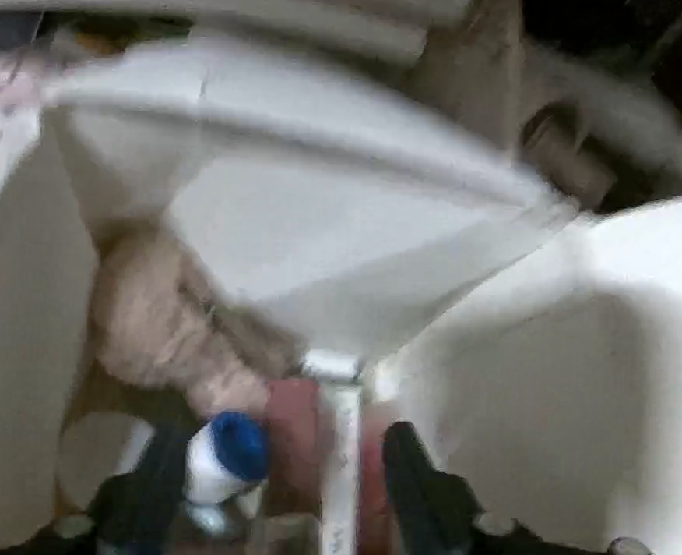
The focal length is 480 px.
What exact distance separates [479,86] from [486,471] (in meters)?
0.191

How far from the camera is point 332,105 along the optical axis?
12.0cm

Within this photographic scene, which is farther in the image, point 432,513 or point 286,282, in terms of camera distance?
point 286,282

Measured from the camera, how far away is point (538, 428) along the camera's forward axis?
0.403 ft

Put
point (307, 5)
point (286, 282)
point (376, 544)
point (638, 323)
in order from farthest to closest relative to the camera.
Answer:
point (307, 5) → point (376, 544) → point (286, 282) → point (638, 323)

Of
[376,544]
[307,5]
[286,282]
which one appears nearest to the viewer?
[286,282]

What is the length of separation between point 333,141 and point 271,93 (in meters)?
0.021

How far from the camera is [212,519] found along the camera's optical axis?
172 millimetres

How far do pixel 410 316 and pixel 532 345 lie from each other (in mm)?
58

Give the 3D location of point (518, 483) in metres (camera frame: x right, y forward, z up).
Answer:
(0.054, 0.124, -0.059)

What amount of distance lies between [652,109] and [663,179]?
0.055 m

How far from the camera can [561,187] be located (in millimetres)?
266

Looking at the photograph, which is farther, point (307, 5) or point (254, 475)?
point (307, 5)

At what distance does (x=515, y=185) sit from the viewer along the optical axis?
12.0cm

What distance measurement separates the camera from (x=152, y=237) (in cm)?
15.0

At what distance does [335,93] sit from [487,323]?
0.088 meters

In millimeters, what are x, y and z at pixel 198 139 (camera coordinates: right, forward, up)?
(-36, 117, 36)

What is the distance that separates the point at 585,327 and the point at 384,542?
141 millimetres

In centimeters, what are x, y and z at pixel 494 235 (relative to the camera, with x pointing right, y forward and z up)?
(4.5, 13.5, 1.3)

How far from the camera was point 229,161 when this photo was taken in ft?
0.406

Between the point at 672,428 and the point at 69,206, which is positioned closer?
the point at 672,428

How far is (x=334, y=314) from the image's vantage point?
184mm

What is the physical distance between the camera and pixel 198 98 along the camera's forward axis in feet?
0.352
